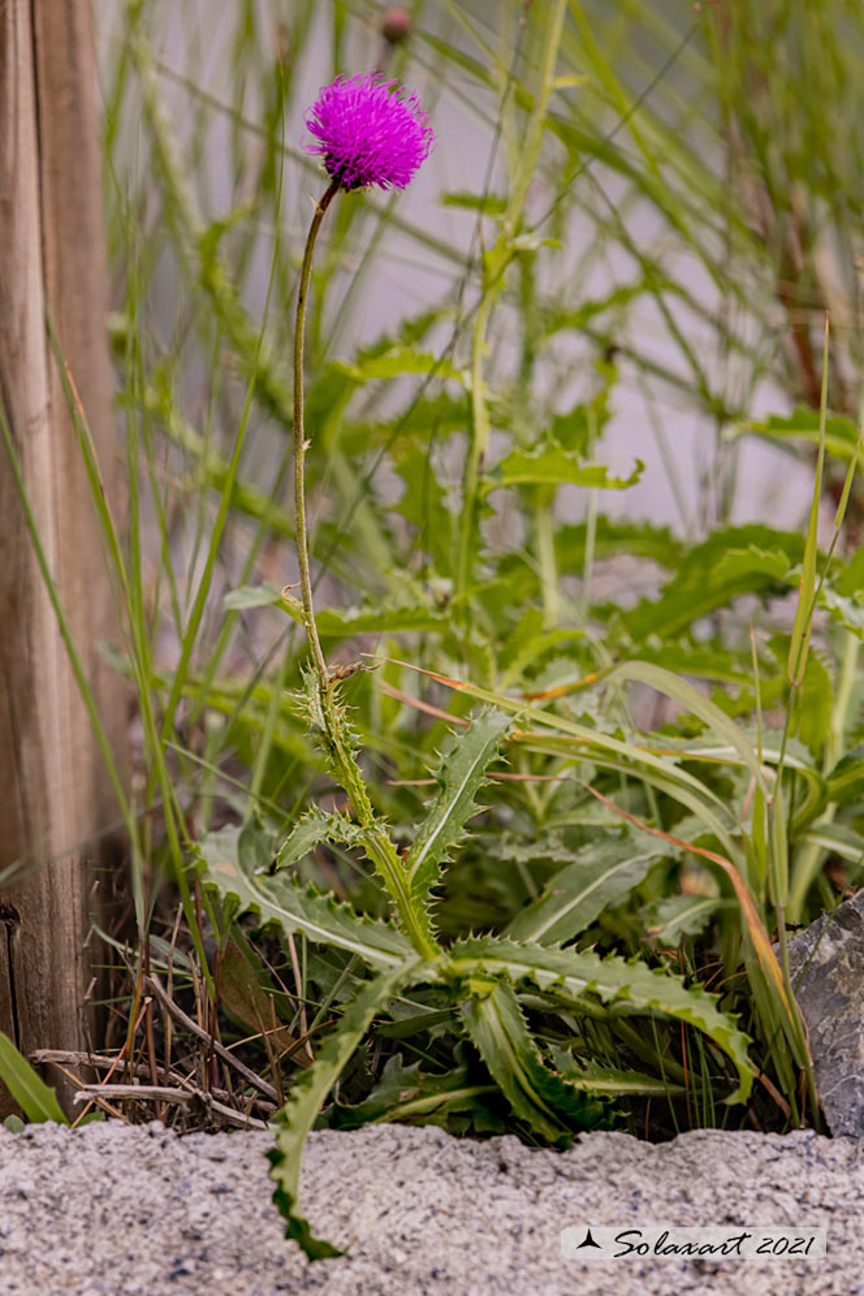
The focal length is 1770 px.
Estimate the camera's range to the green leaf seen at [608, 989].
Roughly 432 millimeters from the viewpoint.
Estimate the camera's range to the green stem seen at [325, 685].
Roughly 412 millimeters from the viewpoint.
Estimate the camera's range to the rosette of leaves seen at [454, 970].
Roughly 431 millimeters from the viewpoint.
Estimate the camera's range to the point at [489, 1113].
Roughly 450 millimeters from the viewpoint.
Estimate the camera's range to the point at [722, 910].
Roughly 546 millimeters from the viewpoint.
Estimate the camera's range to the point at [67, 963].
Roughly 484 millimeters from the viewpoint.
